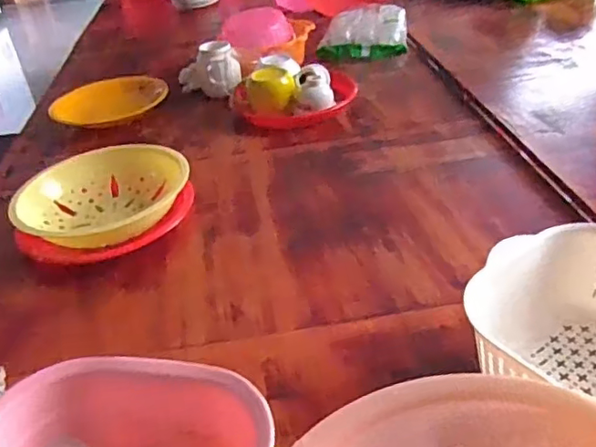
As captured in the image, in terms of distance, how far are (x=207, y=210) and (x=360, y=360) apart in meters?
0.378

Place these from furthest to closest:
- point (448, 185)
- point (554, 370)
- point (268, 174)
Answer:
1. point (268, 174)
2. point (448, 185)
3. point (554, 370)

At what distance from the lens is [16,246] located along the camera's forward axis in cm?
84.0

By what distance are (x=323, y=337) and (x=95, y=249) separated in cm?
38.4

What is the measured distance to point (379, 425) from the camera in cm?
43.9

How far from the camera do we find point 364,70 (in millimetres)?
1311

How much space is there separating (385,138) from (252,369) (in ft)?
1.809

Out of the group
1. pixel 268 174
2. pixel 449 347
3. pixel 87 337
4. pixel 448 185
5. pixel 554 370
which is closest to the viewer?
pixel 554 370

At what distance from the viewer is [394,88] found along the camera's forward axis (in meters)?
1.196

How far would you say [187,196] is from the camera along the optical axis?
2.910ft

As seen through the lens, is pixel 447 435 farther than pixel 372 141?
No

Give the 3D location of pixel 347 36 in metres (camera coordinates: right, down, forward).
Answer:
(0.121, -0.456, 1.409)

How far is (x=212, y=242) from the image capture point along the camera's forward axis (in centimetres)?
81.4

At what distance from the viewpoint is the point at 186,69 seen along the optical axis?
138.2 cm

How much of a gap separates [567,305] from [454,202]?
25.4 cm

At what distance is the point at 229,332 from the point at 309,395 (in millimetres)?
131

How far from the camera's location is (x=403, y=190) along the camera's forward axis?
0.878 m

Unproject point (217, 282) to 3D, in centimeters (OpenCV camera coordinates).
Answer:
(-10.4, 7.5, 74.3)

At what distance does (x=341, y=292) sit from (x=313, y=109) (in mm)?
519

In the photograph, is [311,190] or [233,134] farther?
[233,134]

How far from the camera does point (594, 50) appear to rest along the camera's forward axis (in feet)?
4.028

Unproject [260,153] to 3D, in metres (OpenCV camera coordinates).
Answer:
(-0.067, -0.123, 1.020)

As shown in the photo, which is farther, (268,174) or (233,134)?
(233,134)
